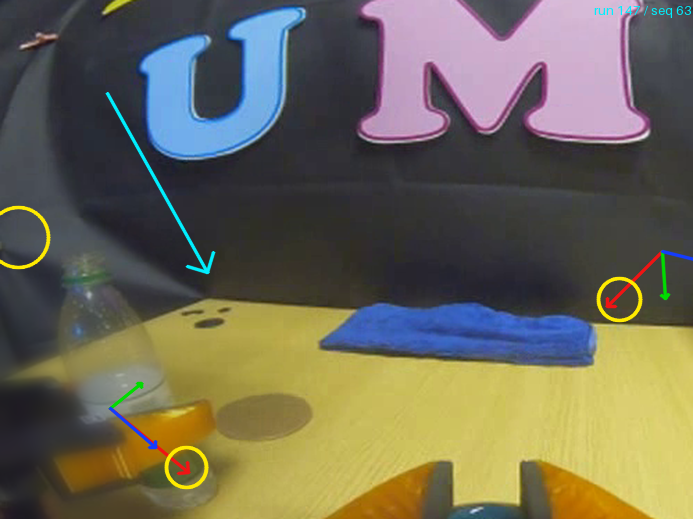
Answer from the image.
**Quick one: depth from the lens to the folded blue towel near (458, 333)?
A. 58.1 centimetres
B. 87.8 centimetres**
A. 58.1 centimetres

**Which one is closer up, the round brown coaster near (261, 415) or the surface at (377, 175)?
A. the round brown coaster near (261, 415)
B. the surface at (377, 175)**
A. the round brown coaster near (261, 415)

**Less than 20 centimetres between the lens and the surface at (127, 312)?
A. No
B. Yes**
A. No

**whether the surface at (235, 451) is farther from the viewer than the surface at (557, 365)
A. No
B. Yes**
A. No

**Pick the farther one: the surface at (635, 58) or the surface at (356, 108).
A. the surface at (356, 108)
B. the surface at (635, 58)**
A. the surface at (356, 108)

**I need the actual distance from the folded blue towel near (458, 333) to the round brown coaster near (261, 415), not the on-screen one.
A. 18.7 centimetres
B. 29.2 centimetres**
B. 29.2 centimetres

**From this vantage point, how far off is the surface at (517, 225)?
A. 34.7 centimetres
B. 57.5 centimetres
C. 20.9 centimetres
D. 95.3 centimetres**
B. 57.5 centimetres

